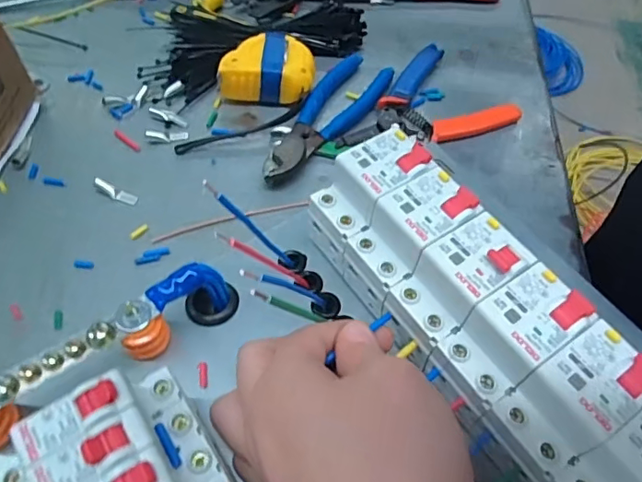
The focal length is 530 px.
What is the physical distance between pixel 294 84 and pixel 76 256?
0.679ft

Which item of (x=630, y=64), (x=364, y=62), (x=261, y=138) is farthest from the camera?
(x=630, y=64)

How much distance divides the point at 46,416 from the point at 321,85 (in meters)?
0.317

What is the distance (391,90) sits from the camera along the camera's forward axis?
43.2cm

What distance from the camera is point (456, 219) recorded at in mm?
262

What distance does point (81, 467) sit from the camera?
0.194 meters

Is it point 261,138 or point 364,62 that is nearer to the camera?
point 261,138

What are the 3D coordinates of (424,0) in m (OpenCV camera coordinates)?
(0.106, -0.247, 0.537)

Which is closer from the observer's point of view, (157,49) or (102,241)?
(102,241)

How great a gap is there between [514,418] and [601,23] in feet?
4.600

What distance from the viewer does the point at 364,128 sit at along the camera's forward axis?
41.2 cm

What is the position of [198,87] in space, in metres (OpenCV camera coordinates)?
(-0.103, -0.129, 0.441)

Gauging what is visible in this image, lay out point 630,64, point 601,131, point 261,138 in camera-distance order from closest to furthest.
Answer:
point 261,138 < point 601,131 < point 630,64

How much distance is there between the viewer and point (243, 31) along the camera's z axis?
17.87 inches

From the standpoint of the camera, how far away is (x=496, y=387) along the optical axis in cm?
24.0

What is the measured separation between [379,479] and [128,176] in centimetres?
29.2

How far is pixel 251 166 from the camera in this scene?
1.291ft

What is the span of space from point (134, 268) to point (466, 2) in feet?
1.395

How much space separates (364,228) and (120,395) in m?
0.146

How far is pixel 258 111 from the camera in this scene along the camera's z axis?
0.430m

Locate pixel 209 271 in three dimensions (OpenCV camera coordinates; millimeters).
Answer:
(-60, 16, 283)

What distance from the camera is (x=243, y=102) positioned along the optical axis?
0.431 metres

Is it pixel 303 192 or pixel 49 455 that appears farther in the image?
pixel 303 192
